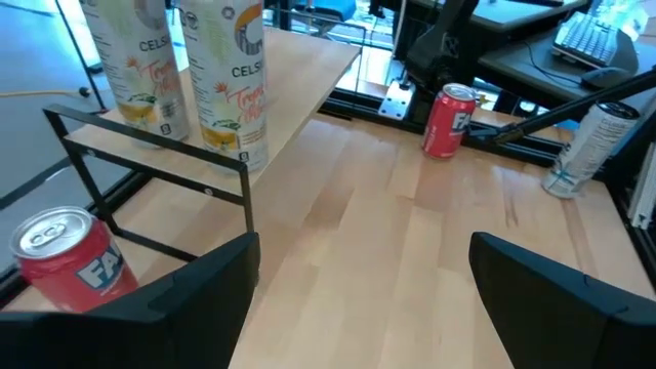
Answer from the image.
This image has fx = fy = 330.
where's the red can at <74, 265> from the tool tip, lateral vertical and depth
Options: right 21.7 cm, up 9.4 cm, forward 13.0 cm | left 21.7 cm, up 9.4 cm, forward 13.0 cm | right 21.7 cm, down 9.4 cm, forward 13.0 cm | left 21.7 cm, down 9.4 cm, forward 13.0 cm
Answer: left 21.7 cm, down 9.4 cm, forward 13.0 cm
